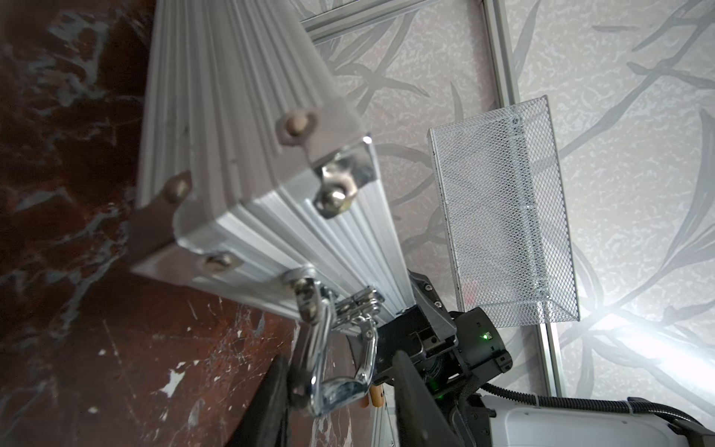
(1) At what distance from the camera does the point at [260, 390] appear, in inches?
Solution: Roughly 3 inches from the viewpoint.
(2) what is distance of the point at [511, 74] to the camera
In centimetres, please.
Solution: The camera is 47 centimetres from the point at [511, 74].
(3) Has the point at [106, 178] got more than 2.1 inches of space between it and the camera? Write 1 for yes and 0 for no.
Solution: 1
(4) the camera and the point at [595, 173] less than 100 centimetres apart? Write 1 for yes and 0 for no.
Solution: 1
